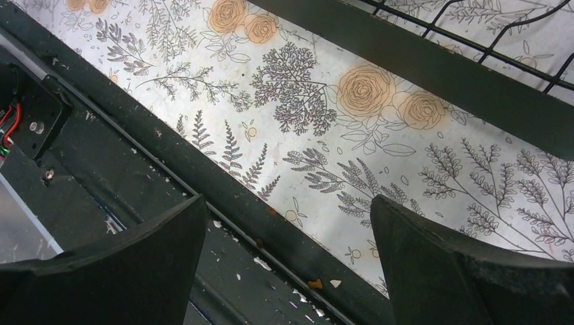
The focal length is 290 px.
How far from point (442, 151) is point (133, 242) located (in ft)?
0.583

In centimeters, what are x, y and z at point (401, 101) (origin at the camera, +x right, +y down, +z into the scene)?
(7.6, -4.4, 19.9)

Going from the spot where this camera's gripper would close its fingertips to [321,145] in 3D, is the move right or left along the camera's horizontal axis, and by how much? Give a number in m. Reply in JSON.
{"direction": "right", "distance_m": 0.024}

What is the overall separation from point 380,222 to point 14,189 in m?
0.386

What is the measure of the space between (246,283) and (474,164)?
0.173 meters

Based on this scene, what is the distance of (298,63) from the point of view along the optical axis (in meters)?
0.230

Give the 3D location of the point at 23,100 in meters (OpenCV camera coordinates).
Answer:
(-0.301, -0.074, 0.327)

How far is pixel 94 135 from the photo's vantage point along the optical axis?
292 millimetres

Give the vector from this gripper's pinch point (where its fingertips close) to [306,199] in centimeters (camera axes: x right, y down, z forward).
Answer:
(1.3, 0.6, 6.1)

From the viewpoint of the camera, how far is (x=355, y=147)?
8.05 inches

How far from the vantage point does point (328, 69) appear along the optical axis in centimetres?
22.0

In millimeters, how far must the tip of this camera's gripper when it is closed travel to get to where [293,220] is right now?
65

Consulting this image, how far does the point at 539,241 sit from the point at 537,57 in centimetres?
11.0

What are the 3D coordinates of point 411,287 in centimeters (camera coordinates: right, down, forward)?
(4.2, 4.2, 10.0)

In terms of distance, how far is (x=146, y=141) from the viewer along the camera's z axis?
0.271 meters

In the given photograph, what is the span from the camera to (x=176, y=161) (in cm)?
25.7

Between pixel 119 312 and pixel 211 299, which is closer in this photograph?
pixel 119 312

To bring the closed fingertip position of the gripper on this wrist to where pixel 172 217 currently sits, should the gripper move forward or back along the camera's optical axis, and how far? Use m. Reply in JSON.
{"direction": "back", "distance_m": 0.039}

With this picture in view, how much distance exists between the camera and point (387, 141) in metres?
0.198

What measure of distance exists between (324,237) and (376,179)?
53 millimetres

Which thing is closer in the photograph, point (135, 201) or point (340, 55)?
point (340, 55)

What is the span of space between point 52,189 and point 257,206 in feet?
0.749

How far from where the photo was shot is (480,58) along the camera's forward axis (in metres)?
0.180

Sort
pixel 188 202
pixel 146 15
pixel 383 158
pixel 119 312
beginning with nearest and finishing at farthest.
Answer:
pixel 119 312, pixel 188 202, pixel 383 158, pixel 146 15

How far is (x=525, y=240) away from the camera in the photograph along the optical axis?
0.164m

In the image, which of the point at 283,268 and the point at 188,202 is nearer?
the point at 188,202

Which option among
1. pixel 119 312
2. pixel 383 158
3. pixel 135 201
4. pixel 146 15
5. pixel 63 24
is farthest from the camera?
pixel 63 24
